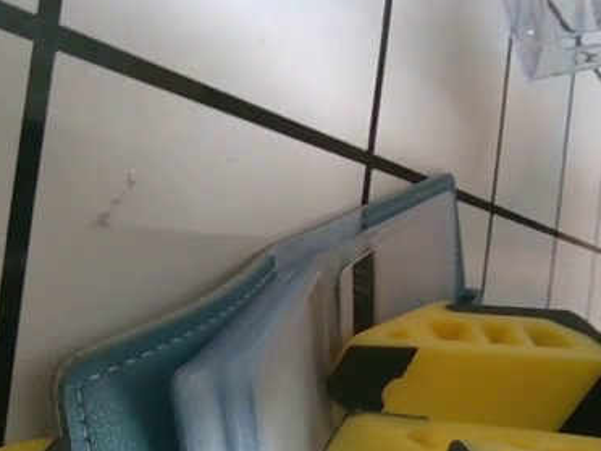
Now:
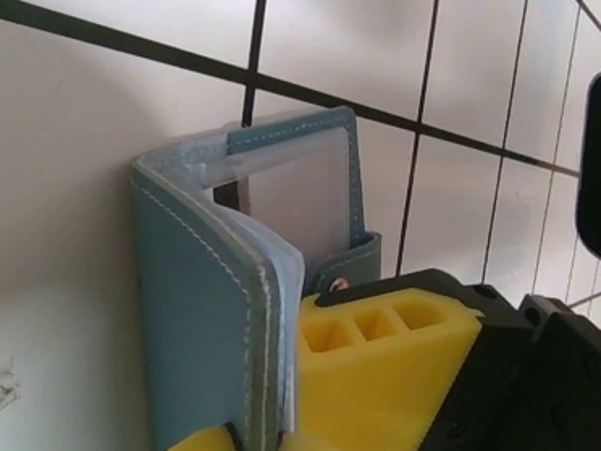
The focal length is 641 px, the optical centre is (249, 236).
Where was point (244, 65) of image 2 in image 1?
[365, 147]
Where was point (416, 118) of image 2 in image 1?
[490, 199]
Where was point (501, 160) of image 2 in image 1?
[555, 241]
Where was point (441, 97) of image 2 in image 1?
[510, 179]
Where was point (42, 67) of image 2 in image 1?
[220, 144]
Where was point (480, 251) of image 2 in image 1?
hidden
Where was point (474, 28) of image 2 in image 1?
[533, 116]
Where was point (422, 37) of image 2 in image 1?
[495, 124]
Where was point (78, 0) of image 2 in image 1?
[248, 86]
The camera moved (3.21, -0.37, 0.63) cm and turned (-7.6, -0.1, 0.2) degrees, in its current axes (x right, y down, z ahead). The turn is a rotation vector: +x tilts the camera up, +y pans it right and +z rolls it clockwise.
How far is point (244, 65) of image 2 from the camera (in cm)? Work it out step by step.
In image 1: (365, 147)
Lens distortion: small
Corrected for the turn = (365, 147) rotated by (7.6, 0.1, -0.2) degrees = (369, 58)
Shift in x = 369 − 244 = 125 px
Pixels from centre = 369 − 249 = 120 px
Depth = (focal length × move right − pixels from centre × move ahead) ÷ shift = (641 × 3.21 − 120 × 0.63) ÷ 125 = (2057.61 − 75.6) ÷ 125 = 1982.01 ÷ 125 = 15.9 cm
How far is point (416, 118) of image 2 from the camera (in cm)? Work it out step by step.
In image 1: (490, 199)
Lens distortion: small
Corrected for the turn = (490, 199) rotated by (7.6, 0.1, -0.2) degrees = (495, 112)
Shift in x = 495 − 416 = 79 px
Pixels from centre = 495 − 249 = 246 px
Depth = (focal length × move right − pixels from centre × move ahead) ÷ shift = (641 × 3.21 − 246 × 0.63) ÷ 79 = (2057.61 − 154.98) ÷ 79 = 1902.63 ÷ 79 = 24.1 cm
